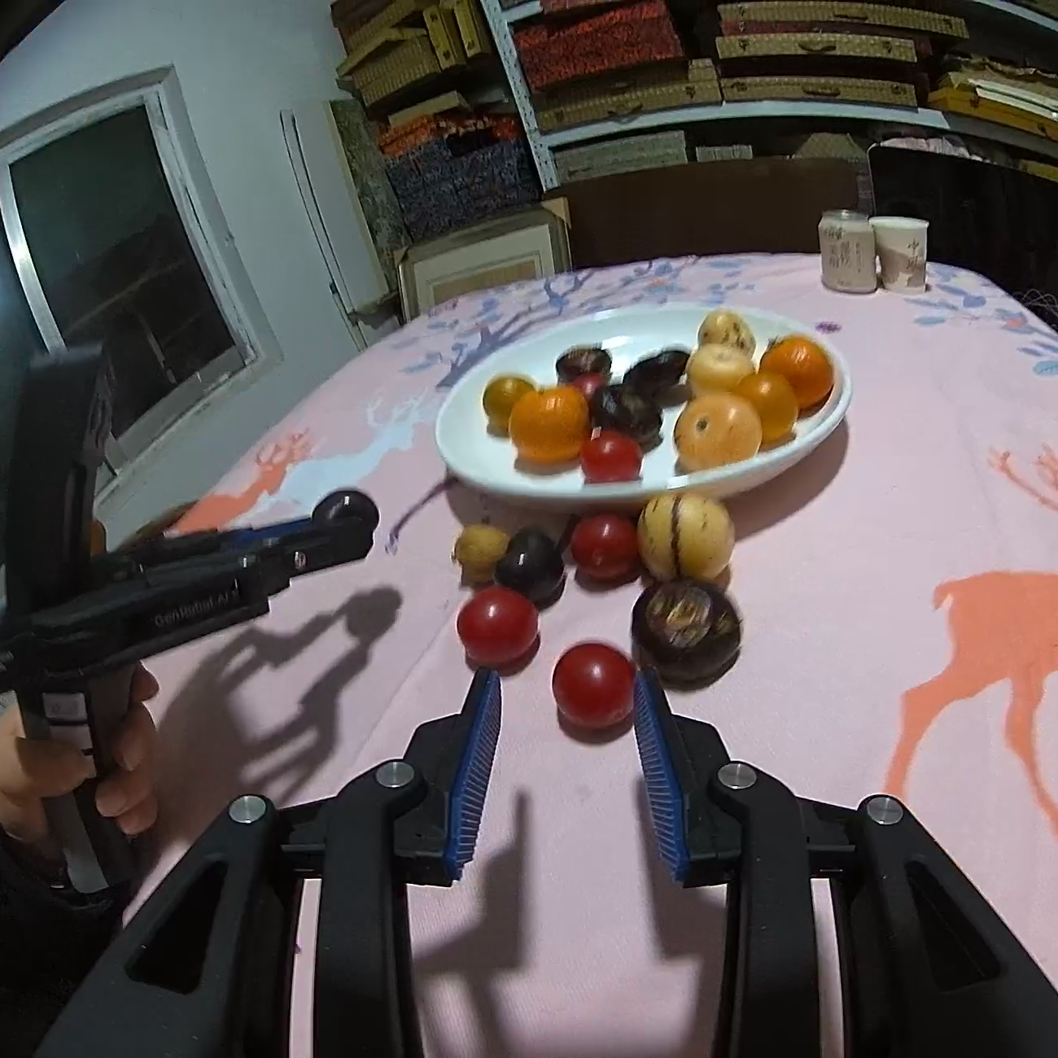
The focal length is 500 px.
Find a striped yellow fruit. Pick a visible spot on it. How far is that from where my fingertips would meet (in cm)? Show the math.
Where the fingertips would meet: at (573, 693), depth ≈ 12.9 cm
Striped yellow fruit: at (684, 535), depth ≈ 18.4 cm
Ahead = object depth - fingertip depth = 18.4 - 12.9 = 5.5 cm
Right of the fingertips ≈ 4.2 cm
Down from the fingertips ≈ -4.4 cm
Straight-line distance = √(ahead² + right² + down²) = √(5.5² + 4.2² + (-4.4)²) = 8.2 cm
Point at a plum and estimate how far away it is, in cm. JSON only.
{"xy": [348, 509], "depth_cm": 20.4}
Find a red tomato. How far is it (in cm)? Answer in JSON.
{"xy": [592, 682], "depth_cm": 15.6}
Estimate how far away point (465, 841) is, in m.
0.073
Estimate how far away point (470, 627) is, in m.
0.190
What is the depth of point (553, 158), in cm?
115.7
